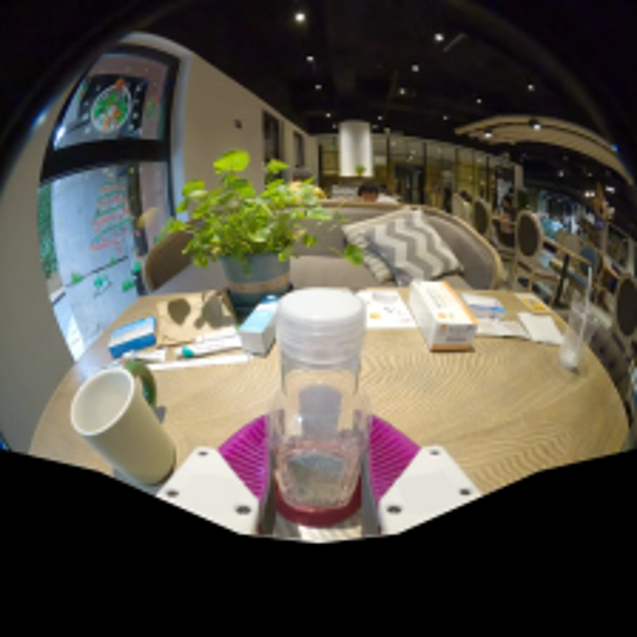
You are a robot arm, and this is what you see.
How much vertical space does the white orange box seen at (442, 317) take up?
About 52 millimeters.
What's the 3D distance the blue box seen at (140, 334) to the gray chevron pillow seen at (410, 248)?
About 1124 millimeters.
